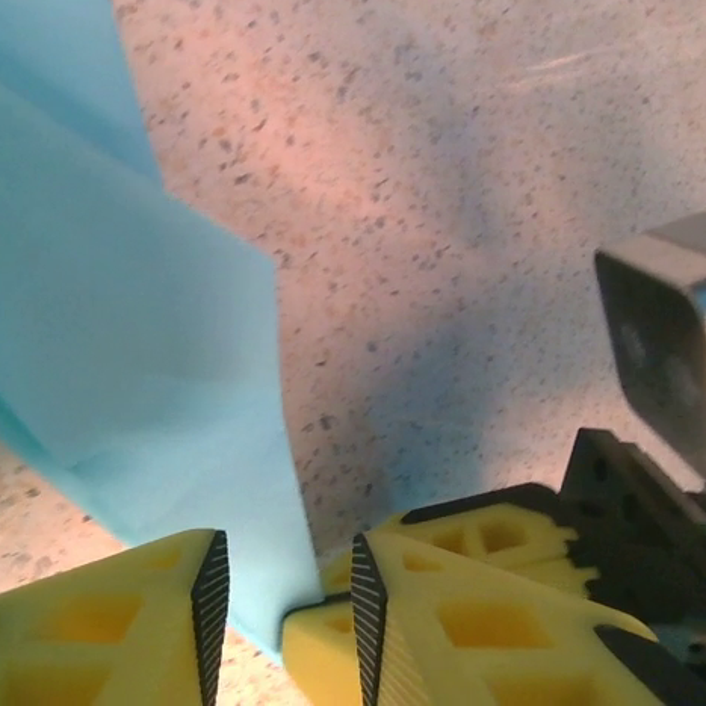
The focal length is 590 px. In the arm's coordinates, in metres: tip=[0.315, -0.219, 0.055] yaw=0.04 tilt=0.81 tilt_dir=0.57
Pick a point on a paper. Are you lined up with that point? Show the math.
Paper: pixel (102, 313)
Where the gripper would land if lowered straight down: (156, 489)
Gap right in the image: about -0.011 m
Gap up in the image: about 0.037 m
Image right, in the arm's axes = (cos(yaw), sin(yaw)) = (cos(0.04), sin(0.04)) = (0.999, 0.040)
Image up, in the arm's axes = (-sin(yaw), cos(yaw)) = (-0.040, 0.999)
Move = gap right * image right + gap up * image up = -0.011 * (0.999, 0.040) + 0.037 * (-0.040, 0.999) = (-0.012, 0.037) m
New position = tip + move = (0.315, -0.219) + (-0.012, 0.037) = (0.303, -0.182) m
Length of the move = sqrt((-0.012)^2 + 0.037^2) = 0.039 m
Lined up (within 0.02 m)? 0.039 >= 0.02, so no
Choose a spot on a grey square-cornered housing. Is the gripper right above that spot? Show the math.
Grey square-cornered housing: pixel (684, 343)
Where the gripper would land if lowered straight down: (156, 489)
Gap right in the image: about 0.060 m
Gap up in the image: about 0.033 m
Image right, in the arm's axes = (cos(yaw), sin(yaw)) = (cos(0.04), sin(0.04)) = (0.999, 0.040)
Image up, in the arm's axes = (-sin(yaw), cos(yaw)) = (-0.040, 0.999)
Move = gap right * image right + gap up * image up = 0.060 * (0.999, 0.040) + 0.033 * (-0.040, 0.999) = (0.059, 0.035) m
New position = tip + move = (0.315, -0.219) + (0.059, 0.035) = (0.374, -0.184) m
Length of the move = sqrt(0.059^2 + 0.035^2) = 0.069 m
Lined up (within 0.02 m)? 0.069 >= 0.02, so no
